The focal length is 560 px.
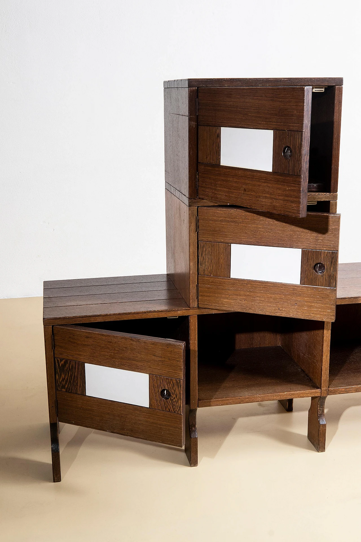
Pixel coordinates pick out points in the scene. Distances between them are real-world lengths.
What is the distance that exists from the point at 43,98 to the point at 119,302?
2197 millimetres

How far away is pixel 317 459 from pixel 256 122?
1.19 metres

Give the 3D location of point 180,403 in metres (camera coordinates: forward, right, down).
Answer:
(1.74, 0.00, 0.41)

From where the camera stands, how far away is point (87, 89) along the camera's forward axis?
3.68 metres

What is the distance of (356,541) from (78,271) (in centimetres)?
277

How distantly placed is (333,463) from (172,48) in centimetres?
283

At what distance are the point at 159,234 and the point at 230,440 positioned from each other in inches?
84.6

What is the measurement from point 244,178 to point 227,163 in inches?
3.3

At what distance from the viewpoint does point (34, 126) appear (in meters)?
3.68

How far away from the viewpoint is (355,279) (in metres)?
2.14

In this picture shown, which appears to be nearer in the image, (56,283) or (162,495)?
(162,495)

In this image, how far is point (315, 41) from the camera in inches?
153

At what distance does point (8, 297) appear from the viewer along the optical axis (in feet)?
12.9

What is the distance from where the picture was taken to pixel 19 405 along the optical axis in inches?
94.2

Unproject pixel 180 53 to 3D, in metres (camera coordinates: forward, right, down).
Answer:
(3.73, 0.00, -1.45)

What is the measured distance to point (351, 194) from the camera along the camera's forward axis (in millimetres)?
4184

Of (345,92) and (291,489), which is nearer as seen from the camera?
(291,489)

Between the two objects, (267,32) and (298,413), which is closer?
(298,413)

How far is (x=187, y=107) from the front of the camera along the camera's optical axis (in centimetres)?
176

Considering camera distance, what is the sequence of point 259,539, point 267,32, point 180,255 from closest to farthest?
1. point 259,539
2. point 180,255
3. point 267,32

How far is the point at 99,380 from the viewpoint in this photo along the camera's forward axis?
1814 millimetres

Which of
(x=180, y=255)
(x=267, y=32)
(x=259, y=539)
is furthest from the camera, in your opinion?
(x=267, y=32)

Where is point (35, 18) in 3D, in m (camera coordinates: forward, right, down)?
(3.52, -0.91, -1.59)
